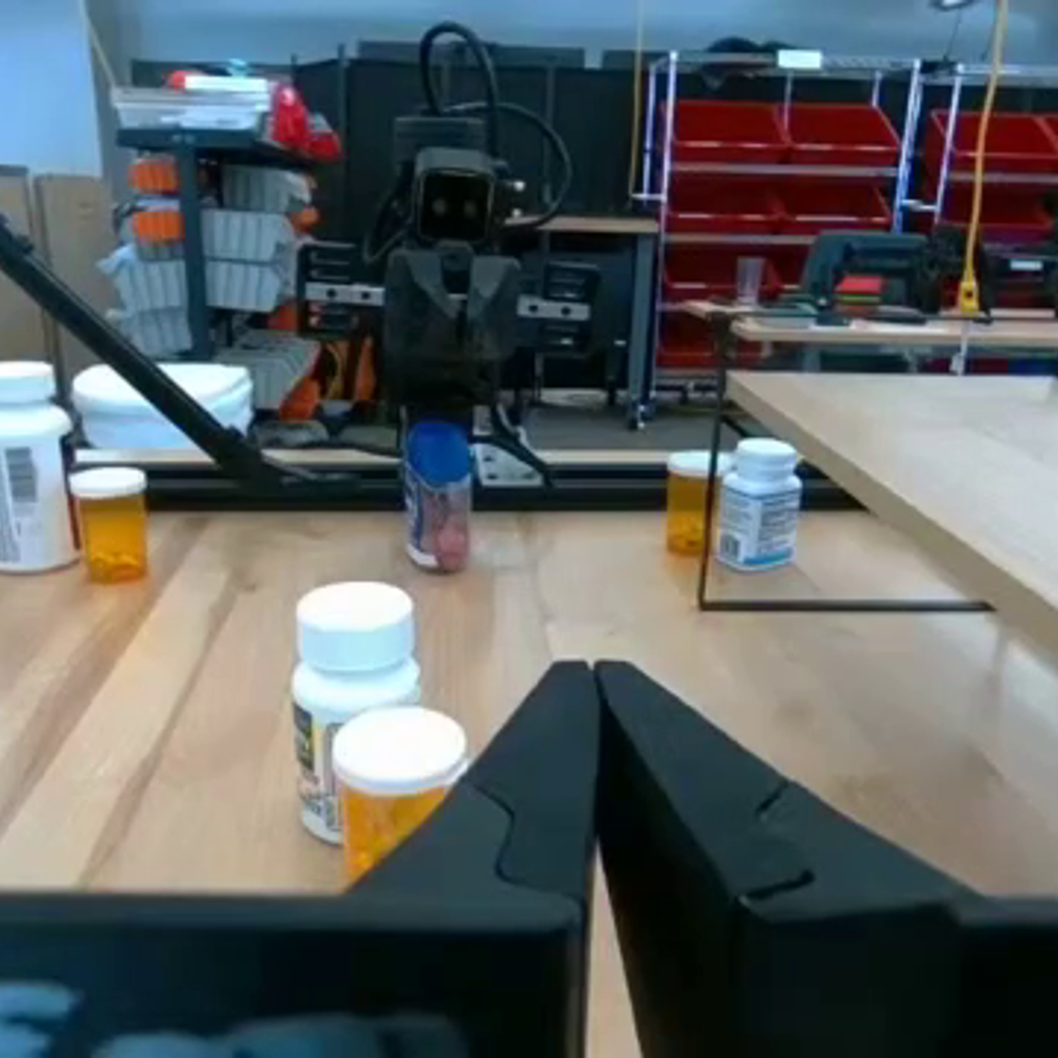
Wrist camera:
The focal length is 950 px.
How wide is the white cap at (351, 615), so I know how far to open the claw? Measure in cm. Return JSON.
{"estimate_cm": 4.2}
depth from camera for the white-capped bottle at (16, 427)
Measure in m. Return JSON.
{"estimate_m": 0.583}
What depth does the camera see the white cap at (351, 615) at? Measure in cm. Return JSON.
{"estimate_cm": 34.8}
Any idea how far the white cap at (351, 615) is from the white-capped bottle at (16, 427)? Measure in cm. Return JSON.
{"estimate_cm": 35.1}
